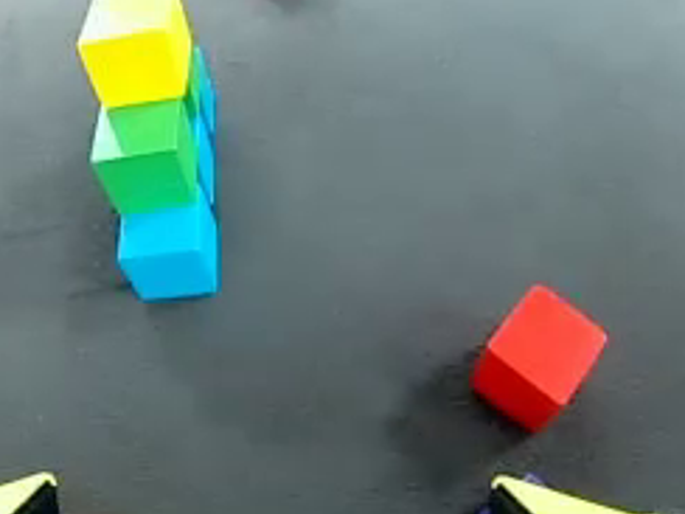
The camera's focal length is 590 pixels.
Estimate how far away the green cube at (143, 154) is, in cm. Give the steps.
Real size: about 3.6 cm
Opposite edges: (136, 107), (152, 210)
Apparent size = sqrt((152 - 136)^2 + (210 - 107)^2) = 104 px
Distance = focal length * real size / apparent size = 590 * 3.6 / 104 = 20.4 cm
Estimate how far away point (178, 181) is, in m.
0.194
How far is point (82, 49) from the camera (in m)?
0.173
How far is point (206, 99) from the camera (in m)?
0.254
